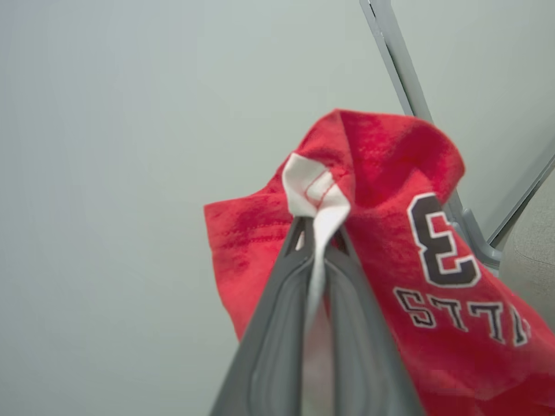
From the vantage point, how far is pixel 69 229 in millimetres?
396

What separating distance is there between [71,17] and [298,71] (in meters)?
0.34

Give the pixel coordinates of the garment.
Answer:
(429,272)

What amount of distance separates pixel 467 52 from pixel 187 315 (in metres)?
0.95

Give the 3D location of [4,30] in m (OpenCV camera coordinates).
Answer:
(-0.325, -0.212, 0.338)

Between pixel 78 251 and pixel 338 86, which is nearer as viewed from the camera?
pixel 78 251

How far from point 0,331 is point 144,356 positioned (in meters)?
0.18

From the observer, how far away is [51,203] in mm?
383

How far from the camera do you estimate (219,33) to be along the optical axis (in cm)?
44.3

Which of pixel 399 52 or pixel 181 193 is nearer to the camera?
pixel 181 193

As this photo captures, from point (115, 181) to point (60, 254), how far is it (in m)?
0.12

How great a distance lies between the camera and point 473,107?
2.447ft

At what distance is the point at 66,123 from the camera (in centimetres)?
37.7

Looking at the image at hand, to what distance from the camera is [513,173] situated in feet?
2.83

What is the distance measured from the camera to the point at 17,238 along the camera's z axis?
14.67 inches

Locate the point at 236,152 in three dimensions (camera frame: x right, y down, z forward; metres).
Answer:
(-0.068, -0.094, 0.482)

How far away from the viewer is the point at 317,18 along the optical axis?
0.52 metres

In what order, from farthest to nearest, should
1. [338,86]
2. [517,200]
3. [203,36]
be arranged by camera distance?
[517,200]
[338,86]
[203,36]
